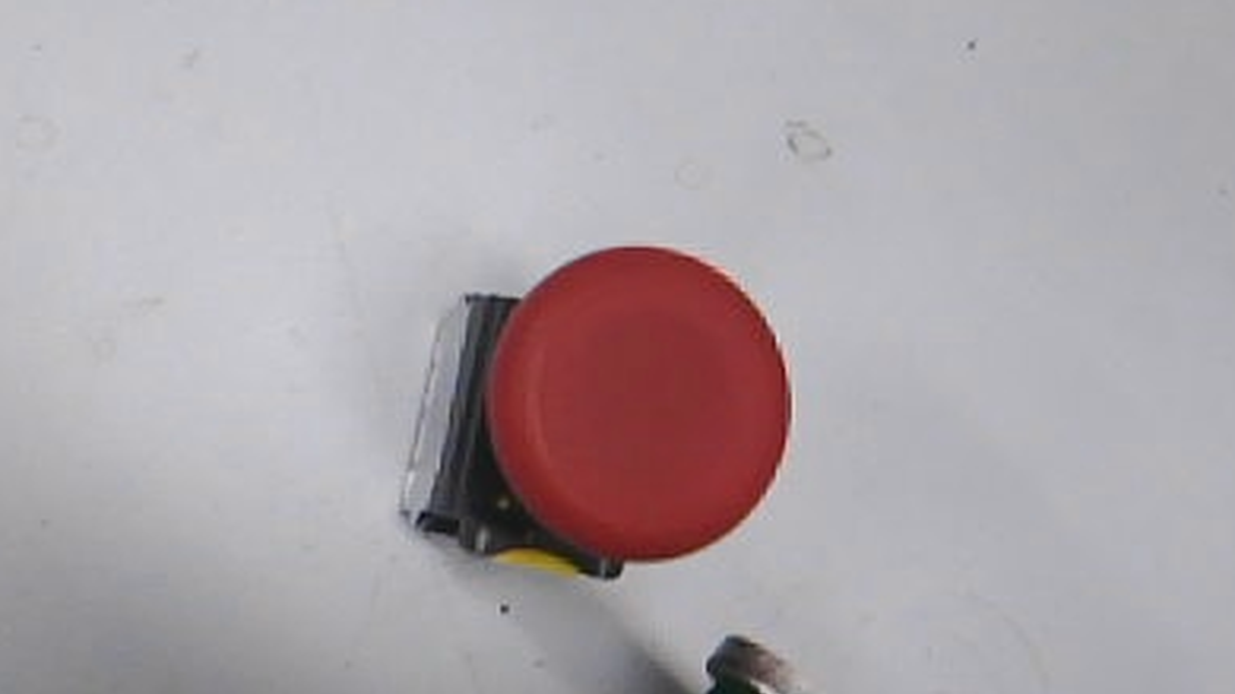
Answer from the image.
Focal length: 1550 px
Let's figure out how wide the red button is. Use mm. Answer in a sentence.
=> In reality, the red button is 37 millimeters wide.
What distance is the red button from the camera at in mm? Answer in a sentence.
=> Seen from the camera, the red button lies at a depth of 188 millimeters.
